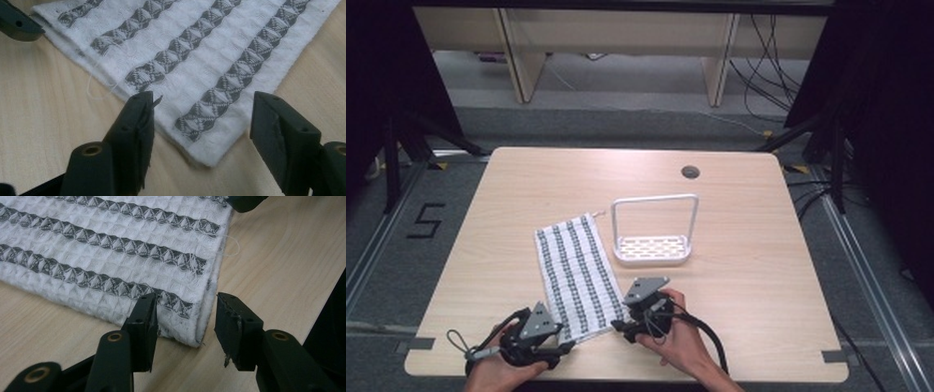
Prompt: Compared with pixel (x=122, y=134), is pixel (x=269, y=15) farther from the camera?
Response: Yes

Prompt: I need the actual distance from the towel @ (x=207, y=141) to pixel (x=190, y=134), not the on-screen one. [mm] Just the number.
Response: 9

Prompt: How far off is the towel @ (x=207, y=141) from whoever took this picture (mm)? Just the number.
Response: 113

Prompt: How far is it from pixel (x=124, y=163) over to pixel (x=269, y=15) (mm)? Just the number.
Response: 123

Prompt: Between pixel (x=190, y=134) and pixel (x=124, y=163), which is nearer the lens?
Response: pixel (x=124, y=163)

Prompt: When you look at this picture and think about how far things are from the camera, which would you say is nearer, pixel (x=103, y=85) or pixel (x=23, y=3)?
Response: pixel (x=103, y=85)

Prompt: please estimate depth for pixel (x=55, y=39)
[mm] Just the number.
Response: 145

